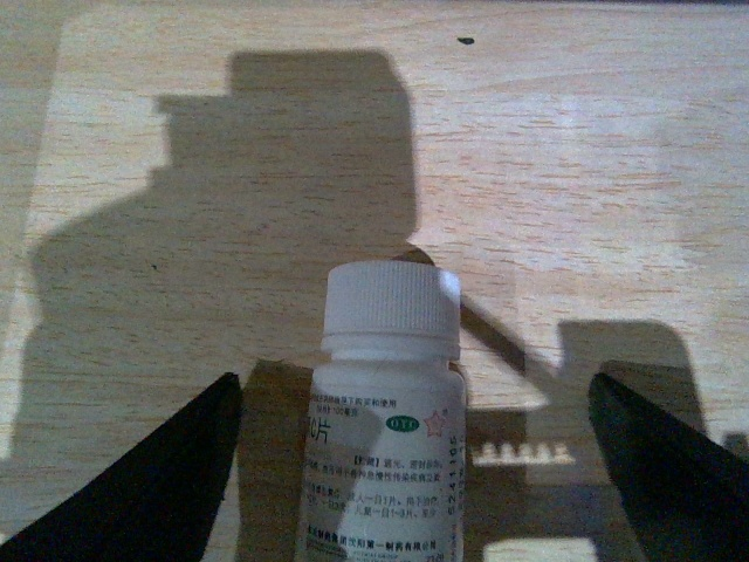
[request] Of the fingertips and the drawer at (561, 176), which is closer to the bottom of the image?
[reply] the fingertips
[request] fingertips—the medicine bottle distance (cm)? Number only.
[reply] 2.5
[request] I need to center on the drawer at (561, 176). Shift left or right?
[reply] right
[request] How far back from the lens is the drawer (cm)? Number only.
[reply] 11.0
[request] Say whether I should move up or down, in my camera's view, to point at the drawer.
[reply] up
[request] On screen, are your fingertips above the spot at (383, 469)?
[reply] yes
